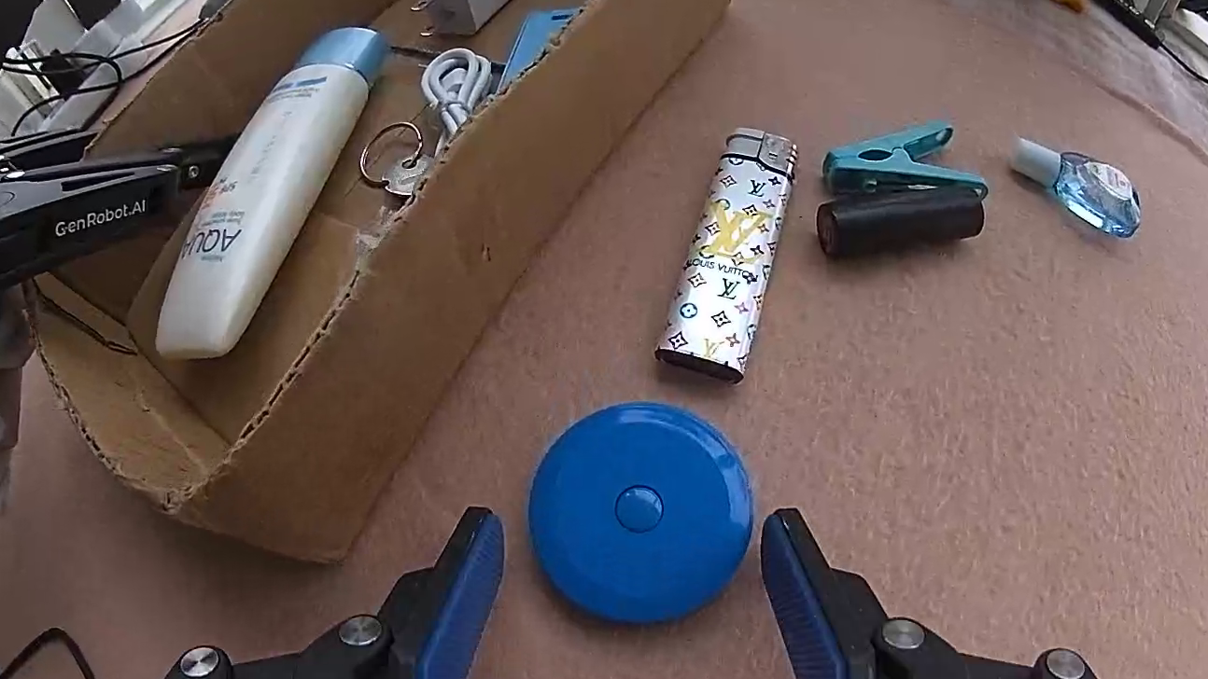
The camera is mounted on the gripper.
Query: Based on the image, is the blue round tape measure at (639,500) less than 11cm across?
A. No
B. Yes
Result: B
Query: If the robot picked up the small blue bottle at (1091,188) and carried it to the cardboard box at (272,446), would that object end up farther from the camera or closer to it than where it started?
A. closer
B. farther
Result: A
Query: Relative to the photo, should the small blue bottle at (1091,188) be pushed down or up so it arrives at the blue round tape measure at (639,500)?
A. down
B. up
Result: A
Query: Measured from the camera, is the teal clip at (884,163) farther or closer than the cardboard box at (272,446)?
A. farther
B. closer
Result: A
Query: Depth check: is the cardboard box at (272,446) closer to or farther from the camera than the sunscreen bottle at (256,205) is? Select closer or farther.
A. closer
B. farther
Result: A
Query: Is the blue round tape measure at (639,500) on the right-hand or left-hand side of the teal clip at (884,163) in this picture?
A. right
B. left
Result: B
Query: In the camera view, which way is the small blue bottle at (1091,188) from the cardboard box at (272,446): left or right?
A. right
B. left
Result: A
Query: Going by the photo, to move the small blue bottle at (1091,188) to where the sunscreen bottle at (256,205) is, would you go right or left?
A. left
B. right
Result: A
